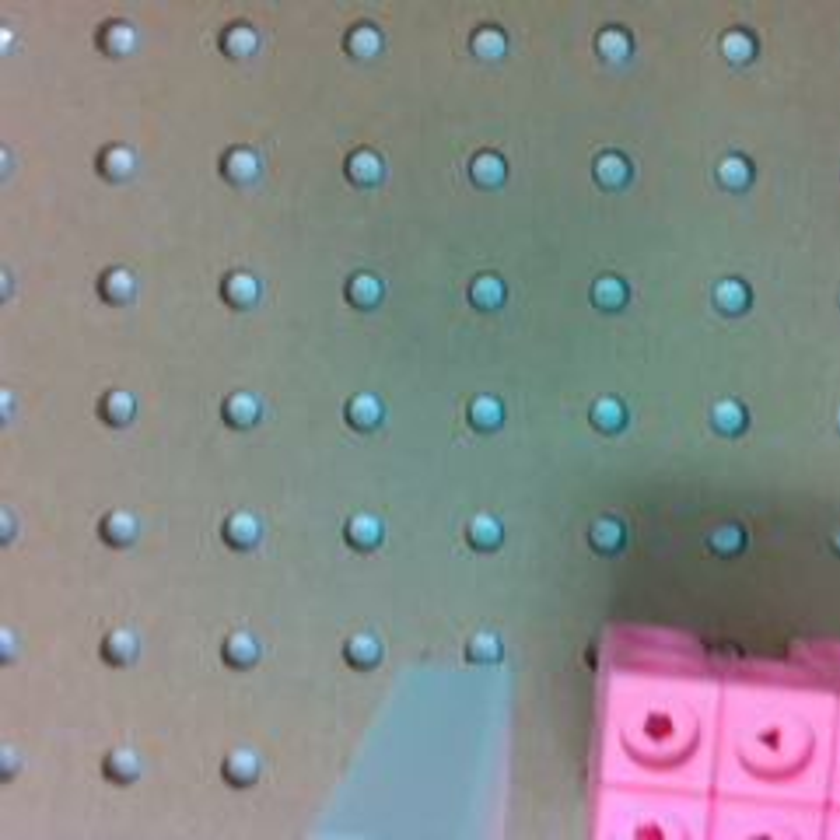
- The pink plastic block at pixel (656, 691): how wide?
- 2.1 centimetres.
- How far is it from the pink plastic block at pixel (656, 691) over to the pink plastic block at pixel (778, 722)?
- 2.2 centimetres.
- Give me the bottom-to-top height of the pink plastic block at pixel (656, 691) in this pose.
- 4.0 centimetres.
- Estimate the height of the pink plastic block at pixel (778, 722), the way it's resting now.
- 4.0 centimetres.
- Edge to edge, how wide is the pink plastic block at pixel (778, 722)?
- 1.8 centimetres.
